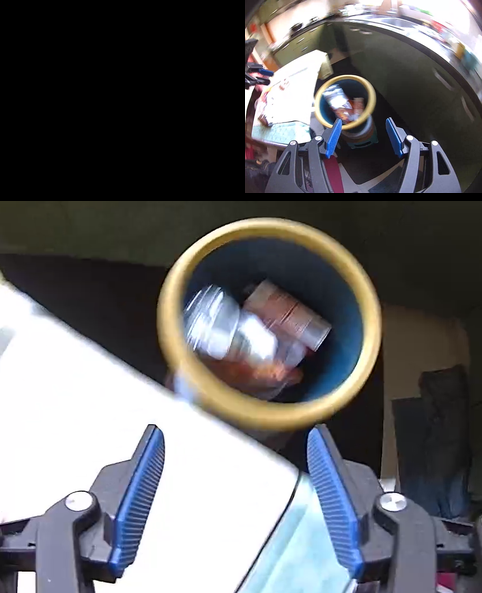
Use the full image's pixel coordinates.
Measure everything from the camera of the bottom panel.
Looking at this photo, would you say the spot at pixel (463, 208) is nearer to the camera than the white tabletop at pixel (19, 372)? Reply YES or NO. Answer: NO
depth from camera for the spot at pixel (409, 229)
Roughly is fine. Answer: 68 centimeters or so.
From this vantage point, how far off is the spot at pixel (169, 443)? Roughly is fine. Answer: It's 26 centimeters away.
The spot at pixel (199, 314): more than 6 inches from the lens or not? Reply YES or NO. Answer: YES
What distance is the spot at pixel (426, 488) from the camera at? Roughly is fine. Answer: Roughly 101 centimeters.
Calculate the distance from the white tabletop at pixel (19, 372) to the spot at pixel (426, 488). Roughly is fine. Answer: I'd say 113 centimeters.
